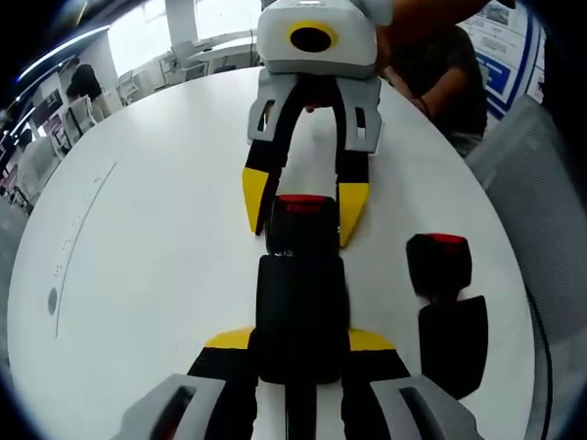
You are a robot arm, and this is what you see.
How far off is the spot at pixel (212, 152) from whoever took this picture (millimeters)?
approximately 226 mm

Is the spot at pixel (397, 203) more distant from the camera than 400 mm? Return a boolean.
false

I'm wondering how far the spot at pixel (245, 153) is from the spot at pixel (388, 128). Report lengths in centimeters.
approximately 20.3 cm

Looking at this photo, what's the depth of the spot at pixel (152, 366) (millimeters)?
approximately 96 mm

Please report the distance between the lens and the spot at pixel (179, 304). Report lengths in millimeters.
approximately 126 mm

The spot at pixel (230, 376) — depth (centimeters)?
approximately 6.1 cm

